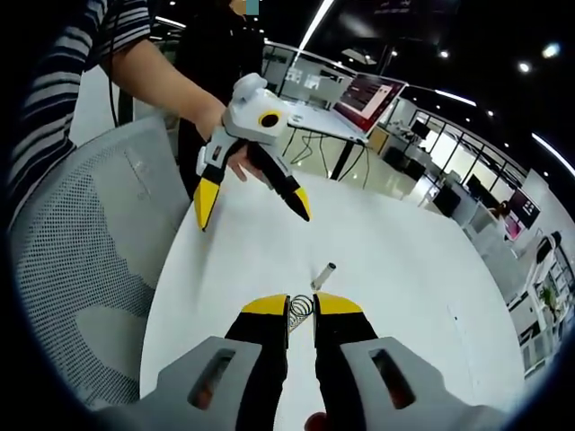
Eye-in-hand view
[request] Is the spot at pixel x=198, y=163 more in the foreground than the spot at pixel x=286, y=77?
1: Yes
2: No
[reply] 1
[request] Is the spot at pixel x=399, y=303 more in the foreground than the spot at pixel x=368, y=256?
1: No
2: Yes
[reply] 2
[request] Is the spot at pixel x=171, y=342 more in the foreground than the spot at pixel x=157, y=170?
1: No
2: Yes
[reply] 2
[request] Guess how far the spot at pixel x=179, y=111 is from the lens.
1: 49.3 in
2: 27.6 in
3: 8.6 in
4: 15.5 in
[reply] 3
